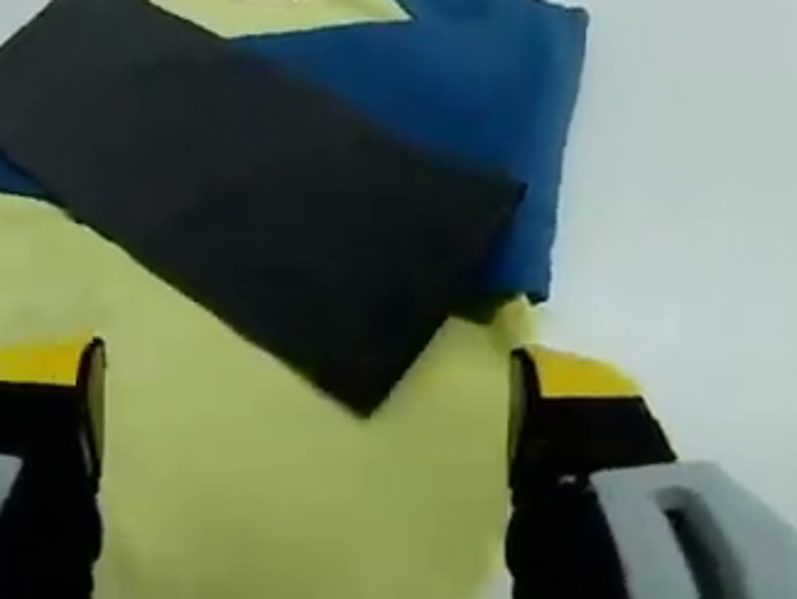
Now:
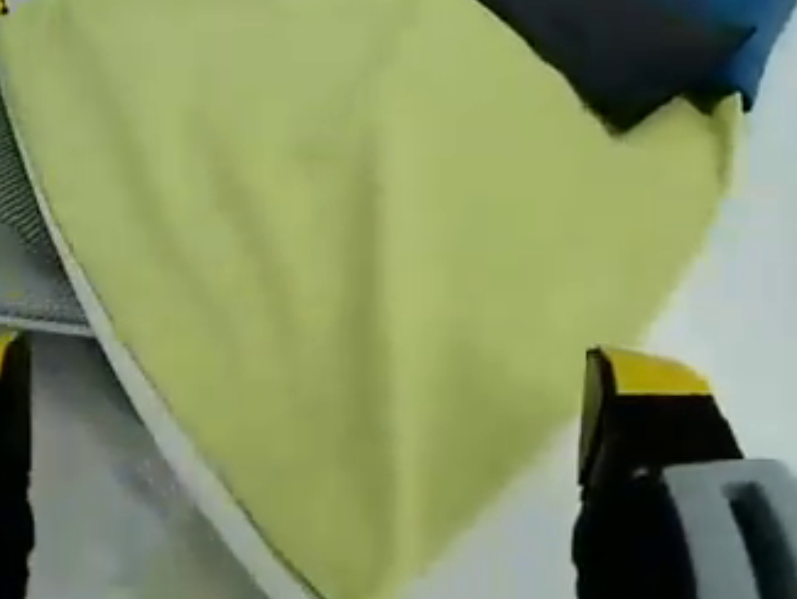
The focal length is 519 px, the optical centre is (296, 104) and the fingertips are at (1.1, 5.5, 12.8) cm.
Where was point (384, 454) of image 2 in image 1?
out of view
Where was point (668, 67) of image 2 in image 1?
[421, 280]
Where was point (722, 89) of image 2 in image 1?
[500, 294]
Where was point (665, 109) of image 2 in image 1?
[430, 347]
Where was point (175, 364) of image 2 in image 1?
out of view
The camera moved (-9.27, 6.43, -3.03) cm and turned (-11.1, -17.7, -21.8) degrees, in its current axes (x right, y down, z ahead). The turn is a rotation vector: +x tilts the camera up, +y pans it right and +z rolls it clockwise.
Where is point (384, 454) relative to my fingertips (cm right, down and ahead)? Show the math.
In image 1: out of view, so can't triangulate
Estimated depth ≈ 12.9 cm
Right of the camera ≈ 2.6 cm
Down from the camera ≈ 10.5 cm
Offset = (right, down, depth) − fingertips = (2.6, 10.5, 12.9) − (1.1, 5.5, 12.8) = (1.5, 5.0, 0.1) cm
Would closing now pinch that exact spot? no
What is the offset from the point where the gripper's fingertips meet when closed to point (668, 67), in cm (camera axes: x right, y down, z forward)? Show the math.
In image 1: (421, 280)
Lens distortion: too large to triangulate
Estimated depth ≈ 17.9 cm
Right of the camera ≈ 15.8 cm
Down from the camera ≈ -1.6 cm
Offset = (right, down, depth) − fingertips = (15.8, -1.6, 17.9) − (1.1, 5.5, 12.8) = (14.7, -7.1, 5.1) cm
Would closing now pinch that exact spot? no
